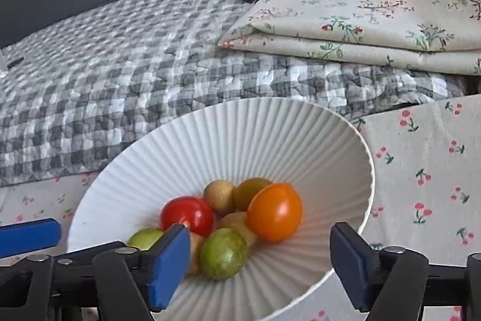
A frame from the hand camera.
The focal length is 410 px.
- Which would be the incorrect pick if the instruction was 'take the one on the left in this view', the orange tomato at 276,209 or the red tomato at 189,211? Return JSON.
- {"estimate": "the orange tomato"}
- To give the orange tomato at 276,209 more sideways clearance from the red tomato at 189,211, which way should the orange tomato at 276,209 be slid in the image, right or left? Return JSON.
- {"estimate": "right"}
